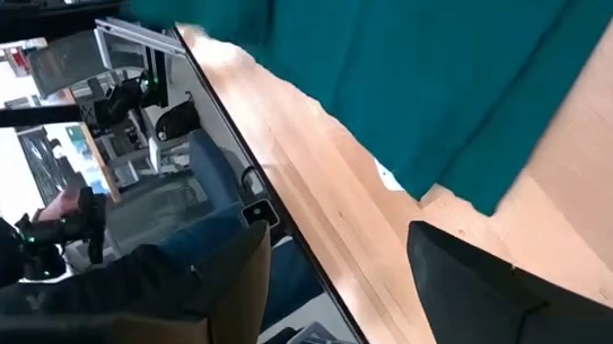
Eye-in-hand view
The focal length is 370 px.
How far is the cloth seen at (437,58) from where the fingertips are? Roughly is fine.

approx 16 centimeters

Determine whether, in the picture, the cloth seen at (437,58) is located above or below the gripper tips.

above

